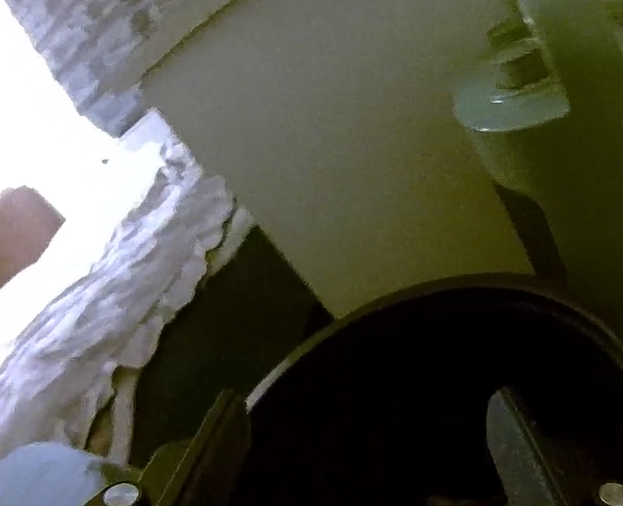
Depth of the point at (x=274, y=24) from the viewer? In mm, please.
437mm
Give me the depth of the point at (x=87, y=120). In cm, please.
216.5cm
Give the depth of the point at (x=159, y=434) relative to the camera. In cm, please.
67.8cm
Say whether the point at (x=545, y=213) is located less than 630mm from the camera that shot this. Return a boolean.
True
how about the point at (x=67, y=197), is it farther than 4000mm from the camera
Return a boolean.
False
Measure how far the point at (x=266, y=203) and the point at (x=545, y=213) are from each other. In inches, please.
15.4in
